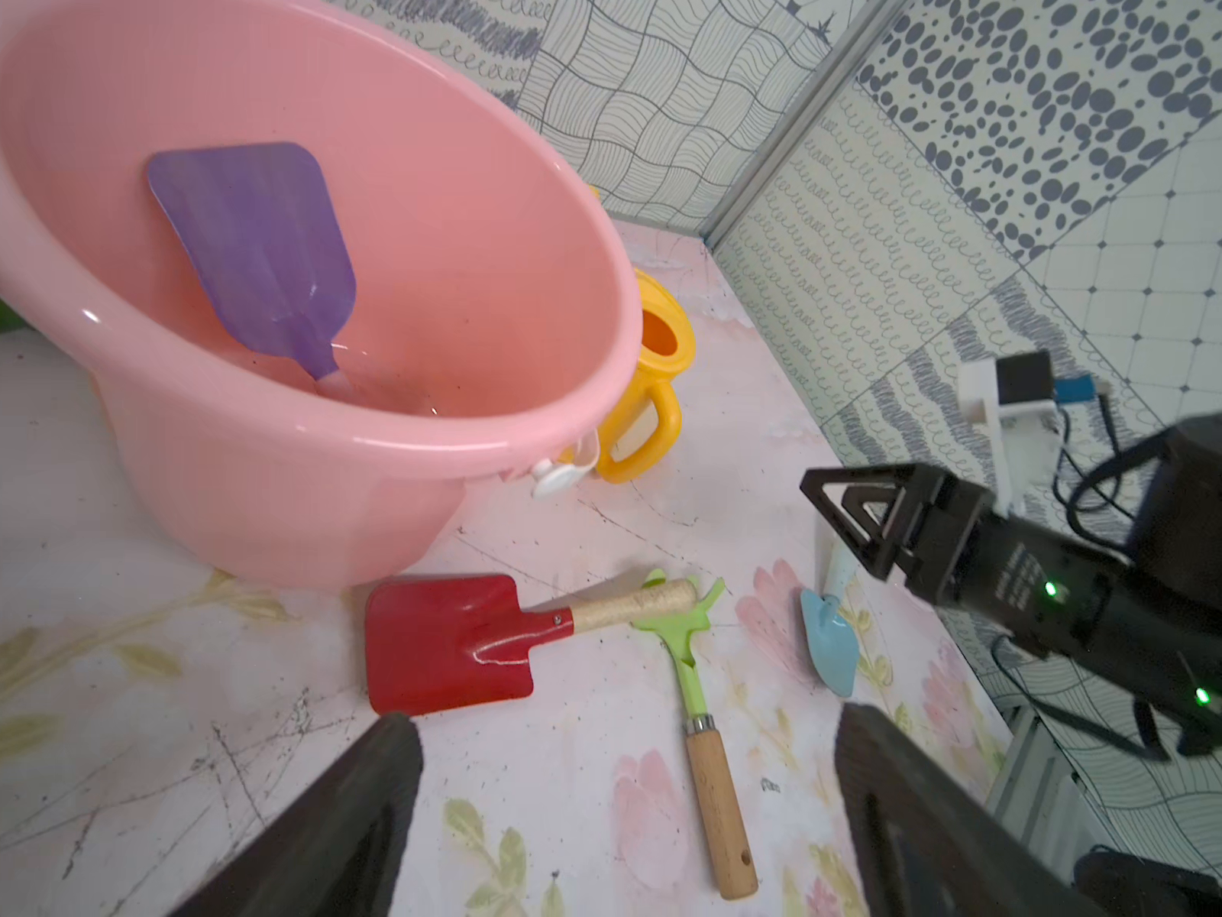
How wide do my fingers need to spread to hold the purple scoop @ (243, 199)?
7 cm.

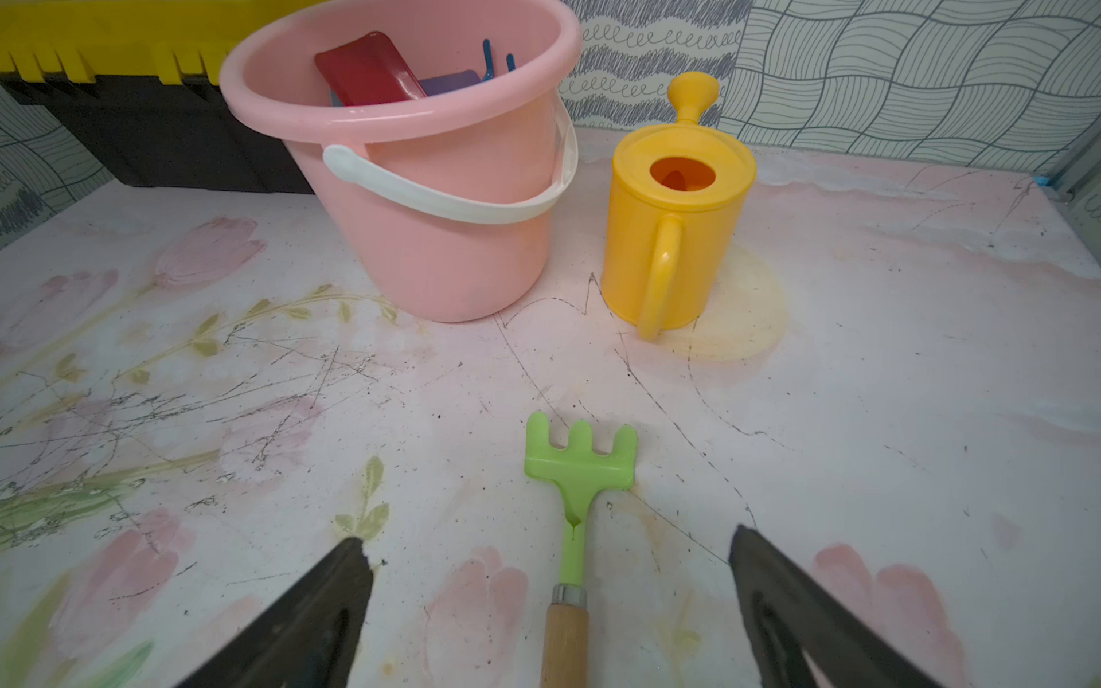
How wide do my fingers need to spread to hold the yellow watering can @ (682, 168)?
9 cm.

